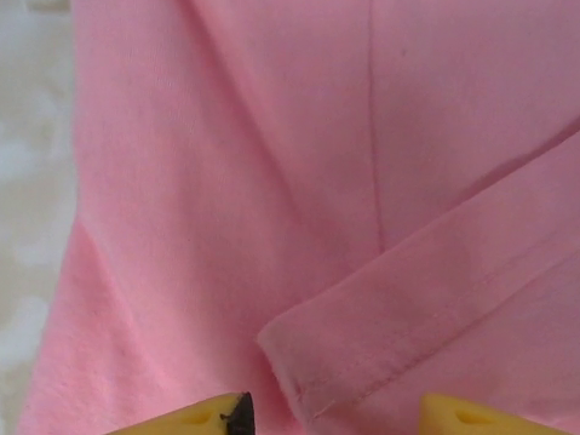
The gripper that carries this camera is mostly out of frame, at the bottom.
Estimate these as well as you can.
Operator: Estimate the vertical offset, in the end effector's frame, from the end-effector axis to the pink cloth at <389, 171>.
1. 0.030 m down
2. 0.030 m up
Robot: 2
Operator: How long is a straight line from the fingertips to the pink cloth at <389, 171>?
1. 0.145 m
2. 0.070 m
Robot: 2
